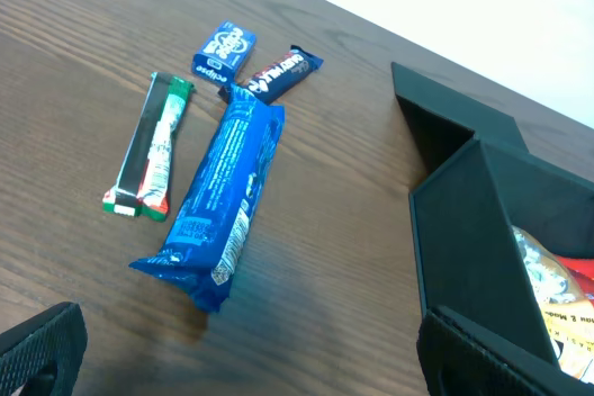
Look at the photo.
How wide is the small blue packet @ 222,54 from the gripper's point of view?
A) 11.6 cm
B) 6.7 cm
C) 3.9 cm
C)
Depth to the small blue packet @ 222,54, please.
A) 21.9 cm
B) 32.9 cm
B)
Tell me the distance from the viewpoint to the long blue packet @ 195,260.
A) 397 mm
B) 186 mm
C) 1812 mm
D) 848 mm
B)
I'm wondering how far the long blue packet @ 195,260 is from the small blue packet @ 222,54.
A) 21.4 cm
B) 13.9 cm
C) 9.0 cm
A)
